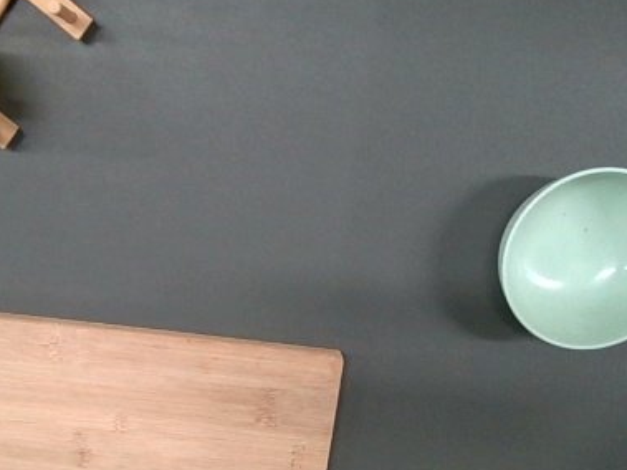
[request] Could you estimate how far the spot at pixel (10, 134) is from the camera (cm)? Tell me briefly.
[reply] Somewhere near 47.3 cm.
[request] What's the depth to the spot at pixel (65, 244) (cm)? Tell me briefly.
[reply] The camera is 50.2 cm from the spot at pixel (65, 244).
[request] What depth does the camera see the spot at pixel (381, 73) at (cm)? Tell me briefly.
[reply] 50.3 cm from the camera.
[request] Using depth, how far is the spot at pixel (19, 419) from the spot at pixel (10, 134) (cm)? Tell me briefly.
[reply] About 23.6 cm, straight-line.
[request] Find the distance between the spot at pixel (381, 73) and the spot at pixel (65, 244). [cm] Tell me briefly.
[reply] approx 28.0 cm
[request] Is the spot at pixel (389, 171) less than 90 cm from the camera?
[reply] Yes
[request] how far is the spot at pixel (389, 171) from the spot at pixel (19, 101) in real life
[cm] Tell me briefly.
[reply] 29.1 cm or so.
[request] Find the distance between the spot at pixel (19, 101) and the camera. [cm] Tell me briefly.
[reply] I'd estimate 48.2 cm.
